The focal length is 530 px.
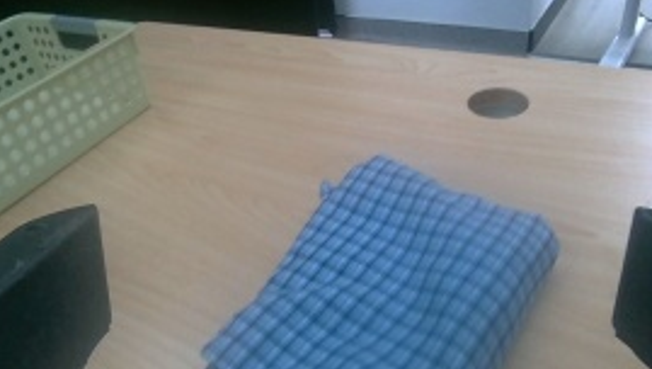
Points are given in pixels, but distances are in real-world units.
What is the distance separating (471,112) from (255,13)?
113.9cm

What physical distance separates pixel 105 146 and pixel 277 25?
3.713 feet

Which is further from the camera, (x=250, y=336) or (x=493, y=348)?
(x=250, y=336)

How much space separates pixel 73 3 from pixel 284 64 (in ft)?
2.008

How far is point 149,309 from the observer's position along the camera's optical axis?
12.89 inches

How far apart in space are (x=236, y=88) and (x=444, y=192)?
0.307m

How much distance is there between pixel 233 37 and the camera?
66.5 centimetres

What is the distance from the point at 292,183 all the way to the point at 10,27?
0.417m

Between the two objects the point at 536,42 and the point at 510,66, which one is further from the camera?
the point at 536,42

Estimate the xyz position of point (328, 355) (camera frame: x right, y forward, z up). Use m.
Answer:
(0.001, 0.251, -0.082)

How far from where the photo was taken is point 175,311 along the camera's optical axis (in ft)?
1.056

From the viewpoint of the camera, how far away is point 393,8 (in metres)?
1.828

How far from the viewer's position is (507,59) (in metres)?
0.512

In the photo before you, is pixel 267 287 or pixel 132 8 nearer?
pixel 267 287

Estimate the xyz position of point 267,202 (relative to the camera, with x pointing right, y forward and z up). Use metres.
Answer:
(-0.044, 0.394, -0.014)

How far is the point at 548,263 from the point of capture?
0.284 m

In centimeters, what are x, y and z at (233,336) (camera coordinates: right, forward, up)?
(-4.6, 26.1, -7.6)

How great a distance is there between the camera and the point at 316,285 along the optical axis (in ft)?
0.937

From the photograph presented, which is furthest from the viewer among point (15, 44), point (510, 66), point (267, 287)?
point (15, 44)

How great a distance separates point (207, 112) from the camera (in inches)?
20.41

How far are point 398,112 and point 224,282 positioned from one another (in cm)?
22.2

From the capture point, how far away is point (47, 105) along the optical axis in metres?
0.442

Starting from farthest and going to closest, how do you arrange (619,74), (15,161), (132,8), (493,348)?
(132,8)
(619,74)
(15,161)
(493,348)
